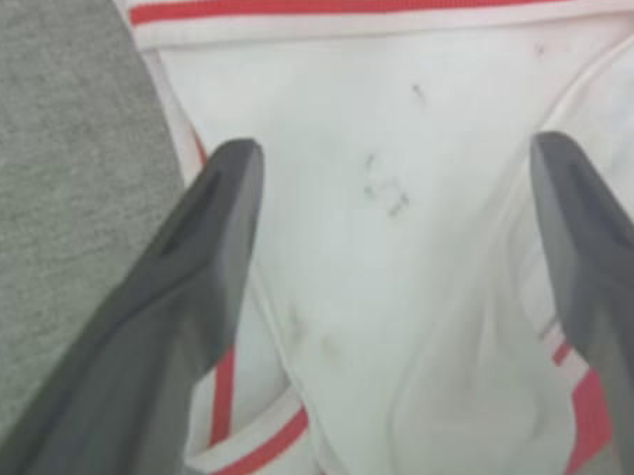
[request] how far apart the spot at pixel x=259, y=394 and the spot at pixel x=235, y=59
[centimetres] Use a full sentence.
[reply] The distance of the spot at pixel x=259, y=394 from the spot at pixel x=235, y=59 is about 6.7 cm.
[request] Measure the straight-line distance from the spot at pixel x=158, y=397 to the spot at pixel x=61, y=236. [centimetres] Use a full sentence.
[reply] A string stretched from the spot at pixel x=158, y=397 to the spot at pixel x=61, y=236 would measure 8.2 cm.
[request] Distance of the spot at pixel x=259, y=394 from the lens? [centimetres] Use a full sentence.
[reply] The z-distance from the camera to the spot at pixel x=259, y=394 is 14.4 cm.
[request] Need depth of the spot at pixel x=423, y=404 from the camera. [centimetres] Use a full sentence.
[reply] Along the camera's viewing axis, the spot at pixel x=423, y=404 is 13.9 cm out.
[request] How far apart, point to point, are the spot at pixel x=530, y=340 and the spot at pixel x=423, y=404? [centimetres] Use a full sentence.
[reply] A string stretched from the spot at pixel x=530, y=340 to the spot at pixel x=423, y=404 would measure 2.4 cm.
[request] What distance is the spot at pixel x=530, y=340 from the camera at? [centimetres] Use a full sentence.
[reply] Relative to the camera, the spot at pixel x=530, y=340 sits at a depth of 13.4 cm.
